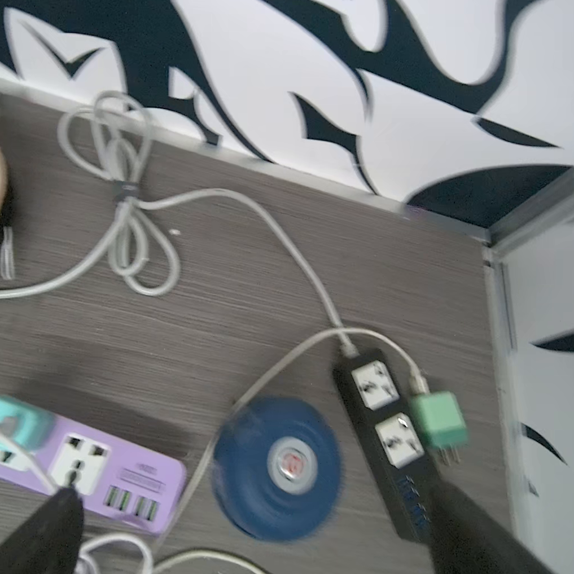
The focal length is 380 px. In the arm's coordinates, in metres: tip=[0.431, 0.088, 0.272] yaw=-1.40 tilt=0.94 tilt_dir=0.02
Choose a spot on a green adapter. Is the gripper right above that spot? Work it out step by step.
Green adapter: at (438, 415)
Spot straight below the gripper: (200, 489)
Offset right in the image ≈ 0.226 m
Offset up in the image ≈ 0.062 m
Image right, in the arm's axes = (cos(yaw), sin(yaw)) = (cos(-1.40), sin(-1.40)) = (0.170, -0.985)
Image up, in the arm's axes = (-sin(yaw), cos(yaw)) = (0.985, 0.170)
Move = offset right × image right + offset up × image up = 0.226 × (0.170, -0.985) + 0.062 × (0.985, 0.170) = (0.099, -0.212) m
Target = tip + move = (0.431, 0.088) + (0.099, -0.212) = (0.530, -0.124) m
Distance to move = √(0.099² + (-0.212)²) = 0.234 m
Lined up (within 0.02 m)? 0.234 ≥ 0.02, so no
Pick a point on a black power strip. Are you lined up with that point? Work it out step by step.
Black power strip: at (384, 439)
Spot straight below the gripper: (200, 489)
Offset right in the image ≈ 0.160 m
Offset up in the image ≈ 0.038 m
Image right, in the arm's axes = (cos(yaw), sin(yaw)) = (cos(-1.40), sin(-1.40)) = (0.170, -0.985)
Image up, in the arm's axes = (-sin(yaw), cos(yaw)) = (0.985, 0.170)
Move = offset right × image right + offset up × image up = 0.160 × (0.170, -0.985) + 0.038 × (0.985, 0.170) = (0.065, -0.151) m
Target = tip + move = (0.431, 0.088) + (0.065, -0.151) = (0.496, -0.063) m
Distance to move = √(0.065² + (-0.151)²) = 0.164 m
Lined up (within 0.02 m)? 0.164 ≥ 0.02, so no
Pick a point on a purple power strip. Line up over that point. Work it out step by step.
Purple power strip: at (122, 470)
Spot straight below the gripper: (200, 489)
Offset right in the image ≈ -0.061 m
Offset up in the image ≈ 0.012 m
Image right, in the arm's axes = (cos(yaw), sin(yaw)) = (cos(-1.40), sin(-1.40)) = (0.170, -0.985)
Image up, in the arm's axes = (-sin(yaw), cos(yaw)) = (0.985, 0.170)
Move = offset right × image right + offset up × image up = -0.061 × (0.170, -0.985) + 0.012 × (0.985, 0.170) = (0.001, 0.062) m
Target = tip + move = (0.431, 0.088) + (0.001, 0.062) = (0.432, 0.150) m
Distance to move = √(0.001² + 0.062²) = 0.062 m
Lined up before the move (within 0.02 m)? 0.062 ≥ 0.02, so no
